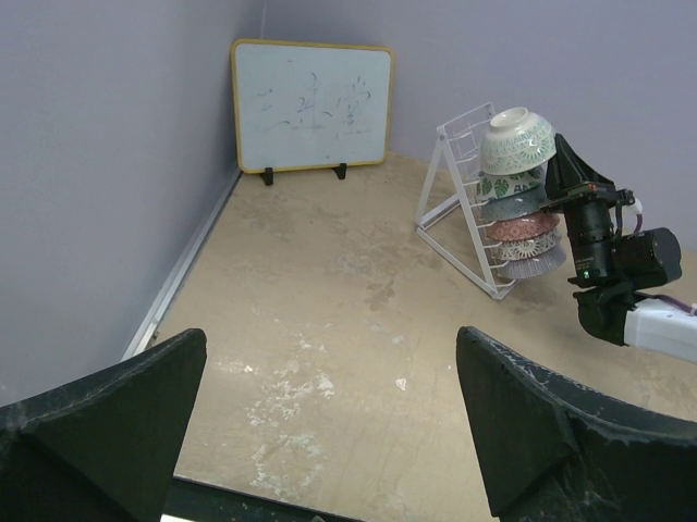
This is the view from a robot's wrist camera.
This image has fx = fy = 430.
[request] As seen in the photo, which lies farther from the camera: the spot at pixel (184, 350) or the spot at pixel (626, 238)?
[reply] the spot at pixel (626, 238)
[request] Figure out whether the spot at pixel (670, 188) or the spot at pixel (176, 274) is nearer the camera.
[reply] the spot at pixel (176, 274)
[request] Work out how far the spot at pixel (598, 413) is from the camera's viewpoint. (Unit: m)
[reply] 0.072 m
